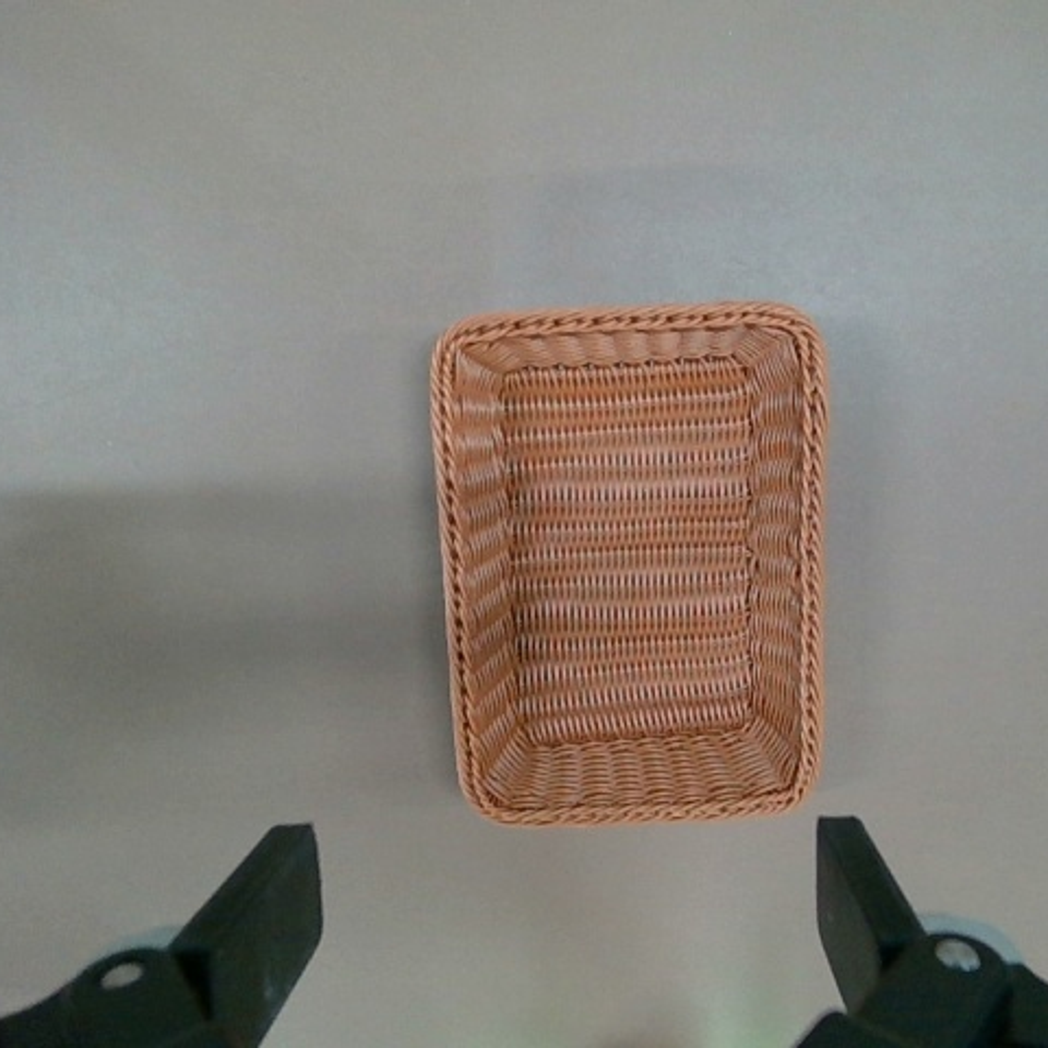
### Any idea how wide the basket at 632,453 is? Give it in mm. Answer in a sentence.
It's about 241 mm across.

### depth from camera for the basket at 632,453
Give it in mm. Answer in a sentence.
It's 590 mm away.

